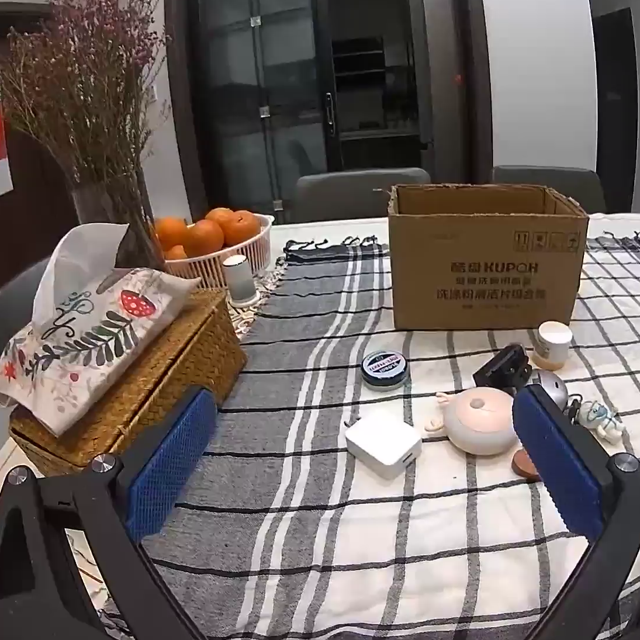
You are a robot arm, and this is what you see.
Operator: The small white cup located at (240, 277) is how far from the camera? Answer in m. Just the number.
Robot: 0.522
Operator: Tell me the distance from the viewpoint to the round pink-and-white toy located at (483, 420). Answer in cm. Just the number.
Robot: 26.9
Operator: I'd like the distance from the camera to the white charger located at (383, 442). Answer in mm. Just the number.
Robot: 272
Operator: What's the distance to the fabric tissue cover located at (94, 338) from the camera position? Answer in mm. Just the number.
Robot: 234
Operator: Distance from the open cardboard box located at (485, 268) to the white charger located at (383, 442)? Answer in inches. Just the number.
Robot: 8.7
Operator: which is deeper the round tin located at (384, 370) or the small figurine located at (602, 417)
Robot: round tin
